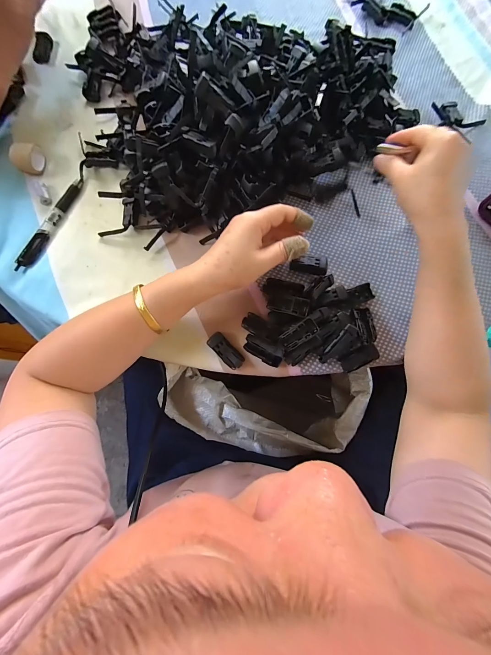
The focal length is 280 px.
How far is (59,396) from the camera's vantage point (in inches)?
11.23

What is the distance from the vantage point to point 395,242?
34.0 cm

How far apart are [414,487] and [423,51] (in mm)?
635

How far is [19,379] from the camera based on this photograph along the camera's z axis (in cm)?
28.0

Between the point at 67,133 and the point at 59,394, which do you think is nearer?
the point at 59,394

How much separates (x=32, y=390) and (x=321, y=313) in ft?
1.015

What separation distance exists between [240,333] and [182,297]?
8.8 centimetres

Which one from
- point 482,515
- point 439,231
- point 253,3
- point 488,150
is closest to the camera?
point 482,515

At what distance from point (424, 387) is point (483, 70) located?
0.520 meters

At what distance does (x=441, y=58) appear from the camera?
0.447 meters

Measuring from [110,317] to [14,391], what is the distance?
114 mm

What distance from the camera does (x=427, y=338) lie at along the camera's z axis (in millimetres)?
302

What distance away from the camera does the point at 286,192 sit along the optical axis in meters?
0.373

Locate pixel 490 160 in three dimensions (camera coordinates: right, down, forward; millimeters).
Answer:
(349, -238, 399)

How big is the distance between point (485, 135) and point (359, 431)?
0.496m

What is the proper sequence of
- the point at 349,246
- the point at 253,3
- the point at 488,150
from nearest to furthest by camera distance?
the point at 349,246
the point at 488,150
the point at 253,3

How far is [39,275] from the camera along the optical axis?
0.351m

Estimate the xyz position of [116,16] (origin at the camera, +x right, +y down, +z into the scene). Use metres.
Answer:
(-0.197, -0.476, 0.429)

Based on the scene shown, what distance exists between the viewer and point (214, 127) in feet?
0.998

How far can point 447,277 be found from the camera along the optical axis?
0.901 ft

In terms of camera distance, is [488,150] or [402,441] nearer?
[402,441]

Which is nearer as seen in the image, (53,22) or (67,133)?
(67,133)

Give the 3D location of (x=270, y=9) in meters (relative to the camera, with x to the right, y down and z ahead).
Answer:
(0.041, -0.523, 0.460)
